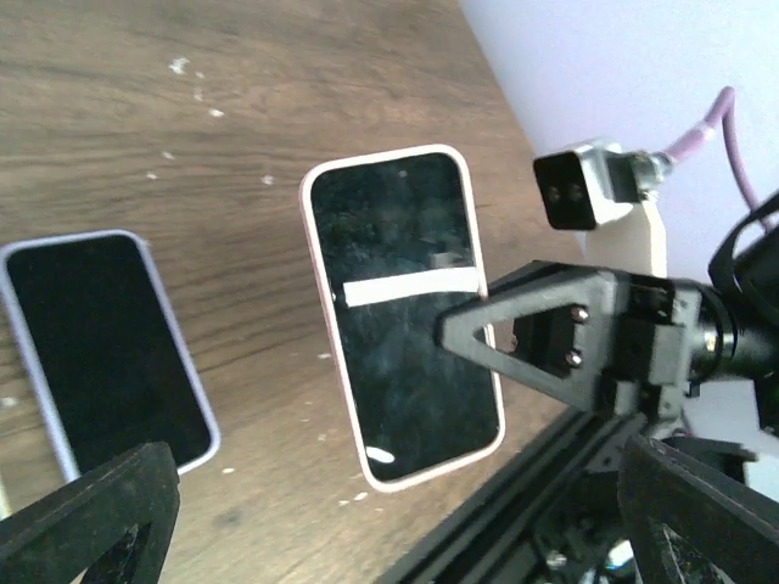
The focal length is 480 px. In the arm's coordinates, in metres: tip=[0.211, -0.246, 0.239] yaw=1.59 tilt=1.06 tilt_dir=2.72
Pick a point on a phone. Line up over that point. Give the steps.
Phone: at (387, 215)
Spot straight below the gripper: (142, 515)
Gap right in the image ~ 0.035 m
Gap up in the image ~ 0.109 m
Image right, in the arm's axes = (cos(yaw), sin(yaw)) = (cos(1.59), sin(1.59)) = (-0.019, 1.000)
Image up, in the arm's axes = (-sin(yaw), cos(yaw)) = (-1.000, -0.019)
Move = gap right * image right + gap up * image up = 0.035 * (-0.019, 1.000) + 0.109 * (-1.000, -0.019) = (-0.110, 0.033) m
Goal = tip + move = (0.211, -0.246) + (-0.110, 0.033) = (0.101, -0.213) m
Length of the move = sqrt((-0.110)**2 + 0.033**2) = 0.115 m
Lined up already (within 0.02 m)? 0.115 >= 0.02, so no
